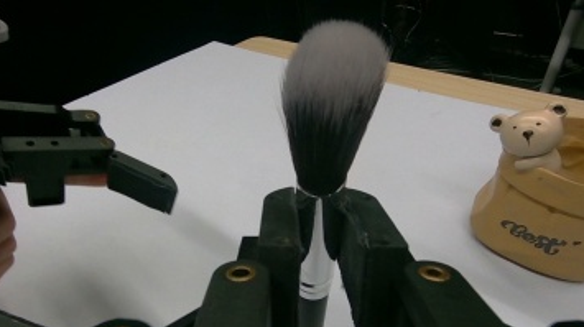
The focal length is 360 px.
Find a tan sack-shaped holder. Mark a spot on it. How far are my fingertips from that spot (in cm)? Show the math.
Where the fingertips would meet: pixel (315, 217), depth ≈ 11.2 cm
Tan sack-shaped holder: pixel (553, 217), depth ≈ 19.6 cm
Forward = object depth - fingertip depth = 19.6 - 11.2 = 8.4 cm
Right of the fingertips ≈ 13.8 cm
Down from the fingertips ≈ 0.5 cm
Distance = √(forward² + right² + down²) = √(8.4² + 13.8² + 0.5²) = 16.2 cm
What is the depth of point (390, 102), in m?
0.414
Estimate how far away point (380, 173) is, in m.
0.322
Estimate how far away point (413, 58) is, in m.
1.911
